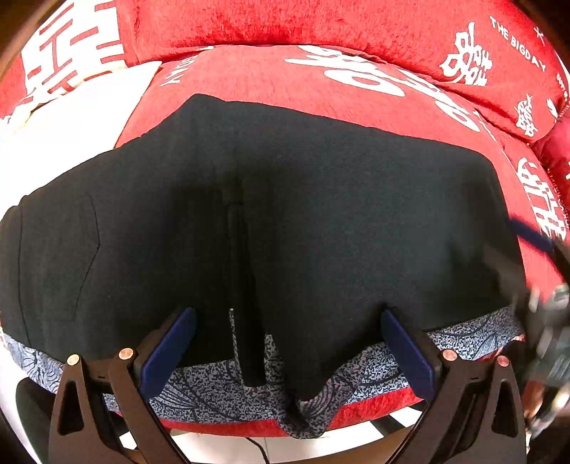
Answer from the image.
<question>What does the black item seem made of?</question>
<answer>Soft woven fabric</answer>
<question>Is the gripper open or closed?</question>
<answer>The gripper is open.</answer>
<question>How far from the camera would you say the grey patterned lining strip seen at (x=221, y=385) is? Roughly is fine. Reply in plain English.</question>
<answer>From where the picture was taken, the grey patterned lining strip seen at (x=221, y=385) is about 4 inches away.</answer>
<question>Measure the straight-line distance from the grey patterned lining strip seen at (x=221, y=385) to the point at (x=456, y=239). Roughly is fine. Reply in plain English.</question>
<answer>From the grey patterned lining strip seen at (x=221, y=385) to the point at (x=456, y=239) it is 7 inches.</answer>
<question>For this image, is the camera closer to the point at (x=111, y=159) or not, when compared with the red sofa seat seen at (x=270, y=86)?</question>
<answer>yes</answer>
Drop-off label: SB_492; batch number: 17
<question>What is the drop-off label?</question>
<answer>SB_492</answer>
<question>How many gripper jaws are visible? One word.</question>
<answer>Two</answer>
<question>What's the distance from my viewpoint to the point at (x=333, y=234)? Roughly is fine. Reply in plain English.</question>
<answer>In camera coordinates, the point at (x=333, y=234) has a depth of 4 inches.</answer>
